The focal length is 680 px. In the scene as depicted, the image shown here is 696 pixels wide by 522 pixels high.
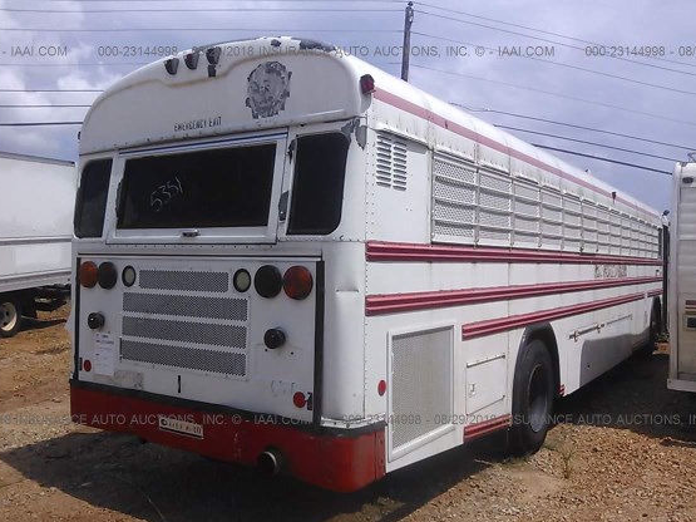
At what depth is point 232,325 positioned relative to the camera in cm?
422

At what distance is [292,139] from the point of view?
404cm

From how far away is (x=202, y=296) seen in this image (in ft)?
14.4

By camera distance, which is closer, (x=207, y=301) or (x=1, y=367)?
(x=207, y=301)

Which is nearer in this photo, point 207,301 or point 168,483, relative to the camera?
point 207,301

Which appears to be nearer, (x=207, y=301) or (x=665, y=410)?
(x=207, y=301)

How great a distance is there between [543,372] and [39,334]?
10.6m

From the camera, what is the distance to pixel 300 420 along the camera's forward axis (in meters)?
3.88

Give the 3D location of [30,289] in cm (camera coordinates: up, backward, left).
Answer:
(-56, -1335, 633)

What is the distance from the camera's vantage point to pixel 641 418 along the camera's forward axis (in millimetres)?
7836

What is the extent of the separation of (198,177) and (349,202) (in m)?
1.29

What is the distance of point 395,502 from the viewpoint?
4.94 m

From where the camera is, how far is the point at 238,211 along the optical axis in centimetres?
430

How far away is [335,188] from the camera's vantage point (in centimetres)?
383

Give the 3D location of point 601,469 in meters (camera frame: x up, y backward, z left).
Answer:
(-1.83, -5.97, -2.22)

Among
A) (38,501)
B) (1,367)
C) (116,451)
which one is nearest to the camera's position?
(38,501)

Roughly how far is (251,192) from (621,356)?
6881mm

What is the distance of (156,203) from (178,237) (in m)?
0.43

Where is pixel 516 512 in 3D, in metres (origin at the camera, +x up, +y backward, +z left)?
(-1.82, -4.90, -1.21)

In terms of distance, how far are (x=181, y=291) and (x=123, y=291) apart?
61cm

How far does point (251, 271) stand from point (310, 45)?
1.40 meters

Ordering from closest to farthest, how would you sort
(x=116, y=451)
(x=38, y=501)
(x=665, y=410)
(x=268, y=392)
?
(x=268, y=392) < (x=38, y=501) < (x=116, y=451) < (x=665, y=410)

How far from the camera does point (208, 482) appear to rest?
5.32 m
